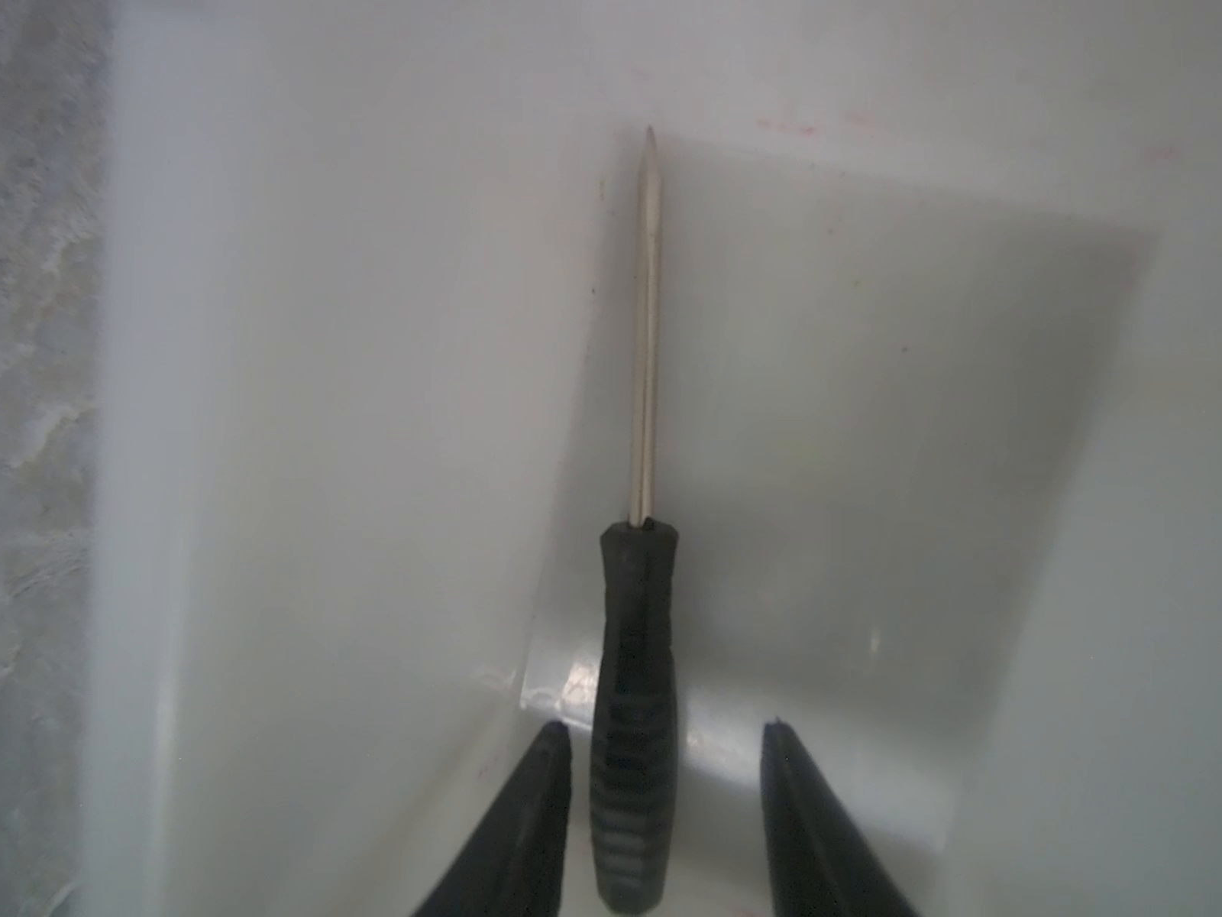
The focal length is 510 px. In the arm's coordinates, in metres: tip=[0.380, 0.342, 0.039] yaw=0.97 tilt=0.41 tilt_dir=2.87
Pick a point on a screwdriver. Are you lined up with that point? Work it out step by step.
Screwdriver: pixel (640, 857)
Going straight down, the gripper lands at: (700, 689)
Error right in the image: about -0.010 m
Error up in the image: about -0.024 m
Image right, in the arm's axes = (cos(yaw), sin(yaw)) = (cos(0.97), sin(0.97)) = (0.565, 0.825)
Image up, in the arm's axes = (-sin(yaw), cos(yaw)) = (-0.825, 0.565)
Move = error right * image right + error up * image up = -0.010 * (0.565, 0.825) + (-0.024) * (-0.825, 0.565) = (0.014, -0.022) m
Target = tip + move = (0.380, 0.342) + (0.014, -0.022) = (0.394, 0.320) m
Length of the move = sqrt(0.014^2 + (-0.022)^2) = 0.026 m
Lined up (within 0.02 m)? 0.026 >= 0.02, so no
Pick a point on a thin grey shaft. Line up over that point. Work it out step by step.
Thin grey shaft: pixel (651, 186)
Going straight down, the gripper lands at: (700, 689)
Error right in the image: about -0.010 m
Error up in the image: about 0.099 m
Image right, in the arm's axes = (cos(yaw), sin(yaw)) = (cos(0.97), sin(0.97)) = (0.565, 0.825)
Image up, in the arm's axes = (-sin(yaw), cos(yaw)) = (-0.825, 0.565)
Move = error right * image right + error up * image up = -0.010 * (0.565, 0.825) + 0.099 * (-0.825, 0.565) = (-0.087, 0.048) m
Target = tip + move = (0.380, 0.342) + (-0.087, 0.048) = (0.293, 0.390) m
Length of the move = sqrt((-0.087)^2 + 0.048^2) = 0.099 m
Lined up already (within 0.02 m)? 0.099 >= 0.02, so no
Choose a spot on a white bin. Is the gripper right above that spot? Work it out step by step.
White bin: pixel (1048, 383)
Going straight down, the gripper lands at: (700, 689)
Error right in the image: about 0.065 m
Error up in the image: about 0.064 m
Image right, in the arm's axes = (cos(yaw), sin(yaw)) = (cos(0.97), sin(0.97)) = (0.565, 0.825)
Image up, in the arm's axes = (-sin(yaw), cos(yaw)) = (-0.825, 0.565)
Move = error right * image right + error up * image up = 0.065 * (0.565, 0.825) + 0.064 * (-0.825, 0.565) = (-0.016, 0.090) m
Target = tip + move = (0.380, 0.342) + (-0.016, 0.090) = (0.364, 0.432) m
Length of the move = sqrt((-0.016)^2 + 0.090^2) = 0.091 m
Lined up (within 0.02 m)? 0.091 >= 0.02, so no
